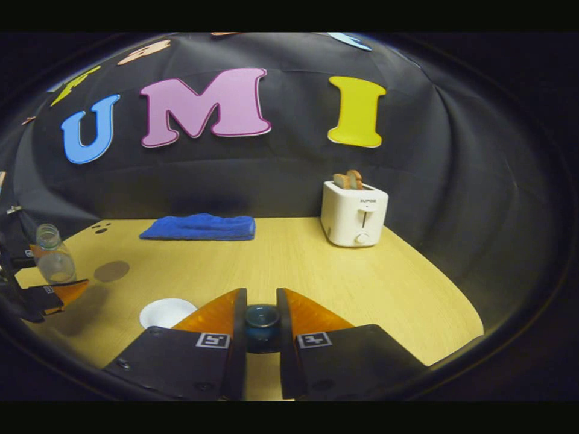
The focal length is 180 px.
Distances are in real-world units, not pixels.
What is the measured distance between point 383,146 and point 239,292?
0.602 meters

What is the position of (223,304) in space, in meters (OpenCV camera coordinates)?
(-0.042, 0.066, 0.102)

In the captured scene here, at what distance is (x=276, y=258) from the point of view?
375 mm

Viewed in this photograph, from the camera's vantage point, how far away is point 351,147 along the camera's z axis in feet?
1.556

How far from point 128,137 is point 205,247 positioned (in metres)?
0.484

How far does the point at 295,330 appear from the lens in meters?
0.077

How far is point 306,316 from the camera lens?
9.4cm

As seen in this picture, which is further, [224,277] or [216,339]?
[224,277]

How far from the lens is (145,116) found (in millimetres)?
305

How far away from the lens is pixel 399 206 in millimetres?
618

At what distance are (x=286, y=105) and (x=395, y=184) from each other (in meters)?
0.468

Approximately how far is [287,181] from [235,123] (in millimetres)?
233

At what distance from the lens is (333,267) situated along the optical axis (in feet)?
1.157

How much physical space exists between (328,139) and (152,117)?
0.505 meters

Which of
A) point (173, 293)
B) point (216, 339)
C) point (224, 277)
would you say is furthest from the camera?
point (224, 277)

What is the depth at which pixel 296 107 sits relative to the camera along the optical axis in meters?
0.391

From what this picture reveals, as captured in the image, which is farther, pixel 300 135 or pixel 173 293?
pixel 300 135

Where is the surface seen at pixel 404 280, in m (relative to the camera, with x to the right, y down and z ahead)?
(0.256, 0.142, 0.302)

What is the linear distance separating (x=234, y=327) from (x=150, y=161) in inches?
22.03

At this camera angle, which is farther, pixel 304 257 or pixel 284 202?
pixel 284 202

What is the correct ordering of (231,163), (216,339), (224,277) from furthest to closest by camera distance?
(231,163) → (224,277) → (216,339)

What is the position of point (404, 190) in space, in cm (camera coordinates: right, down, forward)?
(45.7, -12.5, 58.3)

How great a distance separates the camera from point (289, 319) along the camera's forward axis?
8.9cm
